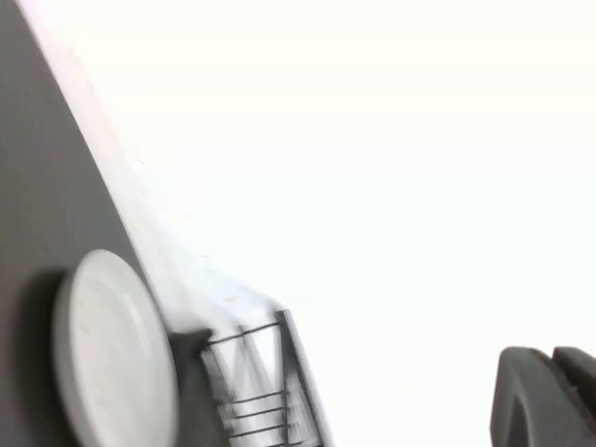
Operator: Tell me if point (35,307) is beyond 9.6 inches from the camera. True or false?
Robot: True
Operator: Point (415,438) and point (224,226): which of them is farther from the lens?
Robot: point (415,438)
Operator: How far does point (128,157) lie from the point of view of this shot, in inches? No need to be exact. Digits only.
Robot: 26
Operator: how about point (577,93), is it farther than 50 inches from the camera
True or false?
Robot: False
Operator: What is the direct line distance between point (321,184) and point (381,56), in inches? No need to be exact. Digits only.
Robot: 6
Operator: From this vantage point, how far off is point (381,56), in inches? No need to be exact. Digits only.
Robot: 25
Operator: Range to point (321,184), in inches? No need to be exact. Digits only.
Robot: 27
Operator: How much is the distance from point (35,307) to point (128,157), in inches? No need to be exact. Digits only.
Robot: 10
